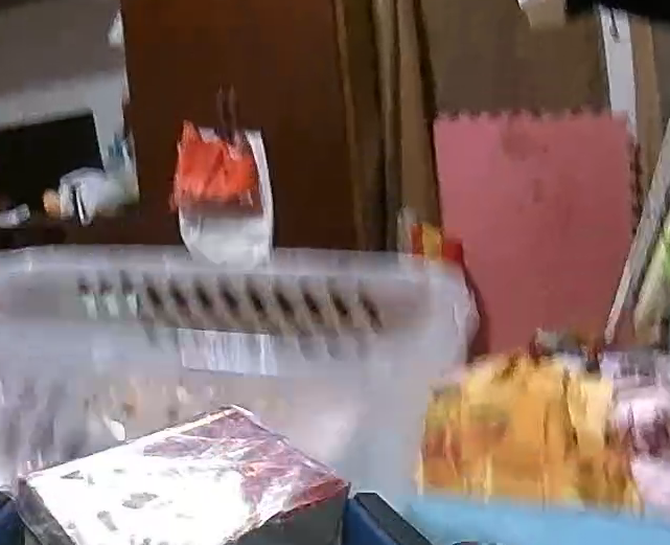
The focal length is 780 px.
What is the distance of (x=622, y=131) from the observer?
2651mm

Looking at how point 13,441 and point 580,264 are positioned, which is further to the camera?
point 580,264

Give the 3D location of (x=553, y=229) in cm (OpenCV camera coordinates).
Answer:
(78.9, -15.9, 273.5)

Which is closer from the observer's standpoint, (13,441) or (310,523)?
(310,523)

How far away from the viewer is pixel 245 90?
253.8 cm

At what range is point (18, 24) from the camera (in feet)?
10.572

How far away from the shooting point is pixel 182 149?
8.495ft

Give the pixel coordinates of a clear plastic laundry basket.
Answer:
[151,347]

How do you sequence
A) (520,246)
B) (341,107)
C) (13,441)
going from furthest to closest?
1. (520,246)
2. (341,107)
3. (13,441)

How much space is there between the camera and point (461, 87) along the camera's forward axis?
282.7cm

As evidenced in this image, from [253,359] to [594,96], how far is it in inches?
109.17

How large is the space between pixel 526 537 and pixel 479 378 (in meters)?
0.936

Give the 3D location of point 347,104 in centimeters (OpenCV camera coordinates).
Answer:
(5.0, -53.8, 247.7)

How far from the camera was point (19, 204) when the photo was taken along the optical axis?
3038mm

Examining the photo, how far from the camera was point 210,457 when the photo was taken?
135 mm

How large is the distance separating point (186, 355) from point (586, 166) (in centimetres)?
265.3

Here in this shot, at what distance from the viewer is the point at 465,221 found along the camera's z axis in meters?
2.802

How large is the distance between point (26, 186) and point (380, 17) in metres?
1.593
